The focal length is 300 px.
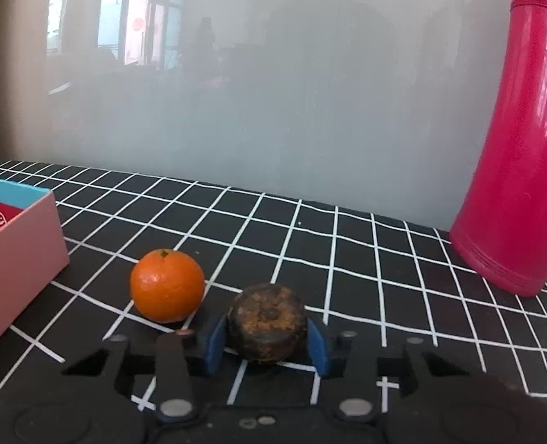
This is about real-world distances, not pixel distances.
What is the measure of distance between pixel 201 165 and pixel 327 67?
18.8 cm

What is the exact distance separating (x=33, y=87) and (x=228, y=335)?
51.0cm

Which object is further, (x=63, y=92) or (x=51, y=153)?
(x=51, y=153)

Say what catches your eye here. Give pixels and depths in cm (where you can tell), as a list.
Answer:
- white grid (356, 249): 25.8 cm
- tall pink thermos (528, 142)
- dark brown spotted fruit (268, 322): 14.6 cm
- orange (167, 285): 14.8 cm

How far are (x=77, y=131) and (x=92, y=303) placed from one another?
33.2 centimetres

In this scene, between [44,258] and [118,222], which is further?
[118,222]

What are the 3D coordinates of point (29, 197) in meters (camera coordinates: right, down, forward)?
(-0.175, -0.022, 0.167)

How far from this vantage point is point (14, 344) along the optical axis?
0.120 meters

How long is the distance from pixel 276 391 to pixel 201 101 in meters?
0.311

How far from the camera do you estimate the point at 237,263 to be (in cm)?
22.2

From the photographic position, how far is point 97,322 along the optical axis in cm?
15.2

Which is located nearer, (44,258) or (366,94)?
(44,258)

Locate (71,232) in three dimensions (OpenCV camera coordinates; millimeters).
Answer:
(-177, 6, 225)

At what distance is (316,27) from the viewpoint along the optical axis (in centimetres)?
27.2

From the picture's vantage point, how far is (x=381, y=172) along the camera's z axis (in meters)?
0.329

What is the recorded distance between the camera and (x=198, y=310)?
0.176 m

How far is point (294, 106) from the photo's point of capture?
1.037 ft

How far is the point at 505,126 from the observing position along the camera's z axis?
0.214 m
